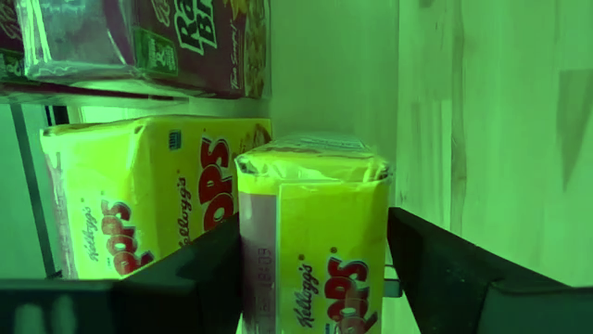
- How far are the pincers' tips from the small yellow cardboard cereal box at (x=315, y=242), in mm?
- I estimate 35 millimetres.
